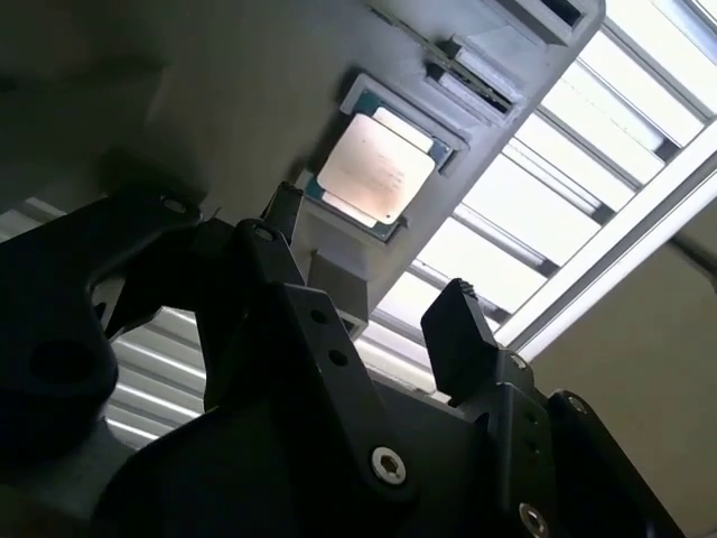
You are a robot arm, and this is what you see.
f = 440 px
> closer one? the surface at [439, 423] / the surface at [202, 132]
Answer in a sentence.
The surface at [439, 423] is in front.
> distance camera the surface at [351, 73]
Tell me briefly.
187 mm, roughly.
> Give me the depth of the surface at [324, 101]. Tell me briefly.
193 mm.
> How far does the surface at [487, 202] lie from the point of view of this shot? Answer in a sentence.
It's about 228 mm away.
